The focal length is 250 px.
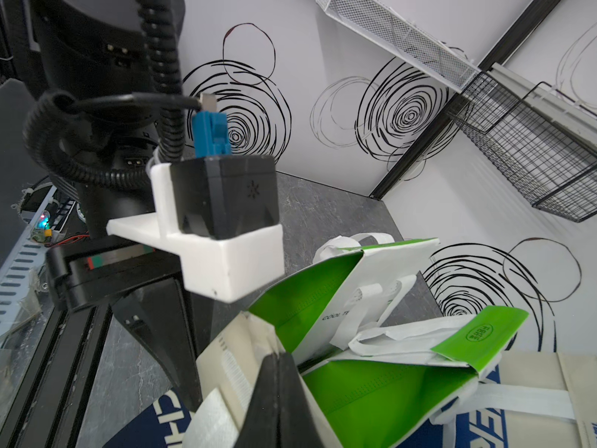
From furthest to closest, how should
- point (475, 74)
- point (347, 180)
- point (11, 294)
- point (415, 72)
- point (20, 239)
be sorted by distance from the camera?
point (347, 180) → point (415, 72) → point (475, 74) → point (20, 239) → point (11, 294)

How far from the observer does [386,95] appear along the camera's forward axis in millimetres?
690

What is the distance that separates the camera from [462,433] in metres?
0.277

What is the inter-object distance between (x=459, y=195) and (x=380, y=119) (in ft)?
0.955

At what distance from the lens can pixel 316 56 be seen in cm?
58.7

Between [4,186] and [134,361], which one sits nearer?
[134,361]

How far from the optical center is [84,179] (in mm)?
114

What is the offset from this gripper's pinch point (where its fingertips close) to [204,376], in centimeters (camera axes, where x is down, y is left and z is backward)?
(2.8, 4.5, -3.9)

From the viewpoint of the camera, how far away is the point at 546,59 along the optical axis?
60.3 cm

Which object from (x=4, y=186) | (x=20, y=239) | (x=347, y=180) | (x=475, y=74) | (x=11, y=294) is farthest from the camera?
(x=347, y=180)

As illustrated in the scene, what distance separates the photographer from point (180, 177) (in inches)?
3.36

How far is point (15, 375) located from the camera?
0.790 ft

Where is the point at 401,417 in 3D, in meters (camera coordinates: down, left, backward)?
(0.171, -0.096, -0.247)

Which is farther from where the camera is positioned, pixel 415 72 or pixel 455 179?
pixel 455 179

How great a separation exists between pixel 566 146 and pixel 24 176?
0.963 metres

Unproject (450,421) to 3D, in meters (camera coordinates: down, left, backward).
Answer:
(0.199, -0.163, -0.286)

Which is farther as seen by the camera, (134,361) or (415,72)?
(415,72)

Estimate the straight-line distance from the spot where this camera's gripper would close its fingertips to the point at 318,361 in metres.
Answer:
0.284

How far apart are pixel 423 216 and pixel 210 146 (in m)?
0.814

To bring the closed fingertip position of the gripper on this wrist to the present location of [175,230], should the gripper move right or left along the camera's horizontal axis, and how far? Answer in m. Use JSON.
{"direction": "left", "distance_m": 0.040}

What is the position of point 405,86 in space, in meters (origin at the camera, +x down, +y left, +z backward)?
(-0.339, -0.278, -0.685)

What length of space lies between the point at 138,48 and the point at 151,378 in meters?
0.340

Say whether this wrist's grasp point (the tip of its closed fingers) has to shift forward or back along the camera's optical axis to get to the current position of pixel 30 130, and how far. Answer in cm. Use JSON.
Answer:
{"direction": "back", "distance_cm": 1.7}

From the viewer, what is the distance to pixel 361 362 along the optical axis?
277mm

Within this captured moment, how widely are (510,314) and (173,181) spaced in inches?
11.88

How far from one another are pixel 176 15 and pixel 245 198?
0.089 m

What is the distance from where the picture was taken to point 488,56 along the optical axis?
66.1cm
